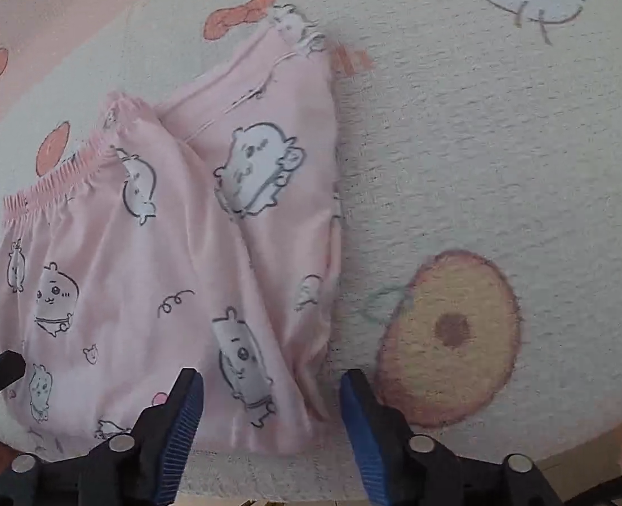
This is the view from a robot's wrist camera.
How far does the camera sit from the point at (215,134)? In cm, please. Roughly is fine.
Roughly 15 centimeters
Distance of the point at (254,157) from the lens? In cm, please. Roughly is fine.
Roughly 14 centimeters
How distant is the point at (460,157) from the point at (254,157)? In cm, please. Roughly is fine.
Roughly 9 centimeters
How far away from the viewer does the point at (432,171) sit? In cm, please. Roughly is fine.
Roughly 14 centimeters
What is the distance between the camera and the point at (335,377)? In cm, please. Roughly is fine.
Roughly 13 centimeters
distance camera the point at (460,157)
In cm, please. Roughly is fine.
Roughly 13 centimeters
